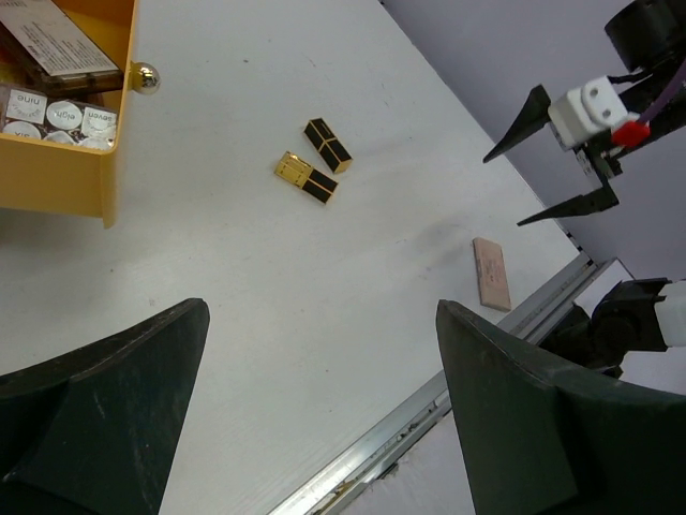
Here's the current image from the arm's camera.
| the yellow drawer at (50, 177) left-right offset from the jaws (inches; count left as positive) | 6 |
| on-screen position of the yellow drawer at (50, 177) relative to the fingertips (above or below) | above |
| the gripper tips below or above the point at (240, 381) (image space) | above |
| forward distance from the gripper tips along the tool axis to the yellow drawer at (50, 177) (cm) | 11 |
